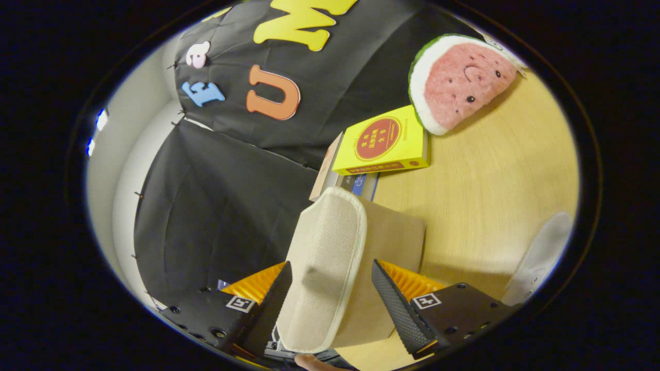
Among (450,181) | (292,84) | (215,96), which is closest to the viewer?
(450,181)

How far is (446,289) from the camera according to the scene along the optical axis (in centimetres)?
6.2

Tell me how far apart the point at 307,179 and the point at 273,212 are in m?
0.321

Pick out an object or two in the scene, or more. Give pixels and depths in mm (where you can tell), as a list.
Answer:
- square black-and-white marker (426, 300): 59 mm
- black cloth wall (216, 206): 872 mm
- plain tan box (397, 236): 192 mm
- beige woven shoe (325, 257): 141 mm
- pale wooden table (494, 170)
- yellow book (384, 139): 364 mm

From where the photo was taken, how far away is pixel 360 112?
62.0 cm

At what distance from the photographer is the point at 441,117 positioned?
0.720 ft

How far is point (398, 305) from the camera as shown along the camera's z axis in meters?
0.070

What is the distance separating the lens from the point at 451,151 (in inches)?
9.52

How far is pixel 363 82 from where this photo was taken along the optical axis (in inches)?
18.87

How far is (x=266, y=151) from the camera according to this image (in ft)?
3.332

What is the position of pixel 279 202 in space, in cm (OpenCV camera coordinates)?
(-33.8, 9.1, 97.6)

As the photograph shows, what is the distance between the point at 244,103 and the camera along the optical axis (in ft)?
2.256

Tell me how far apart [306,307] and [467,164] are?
1.015 feet

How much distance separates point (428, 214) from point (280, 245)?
3.015 feet

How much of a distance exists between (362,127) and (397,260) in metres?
0.417

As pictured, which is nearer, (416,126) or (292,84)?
(416,126)

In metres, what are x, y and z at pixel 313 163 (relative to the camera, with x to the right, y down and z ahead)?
(-0.137, -0.194, 1.056)

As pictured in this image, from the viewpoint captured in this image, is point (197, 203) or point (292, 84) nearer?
point (292, 84)
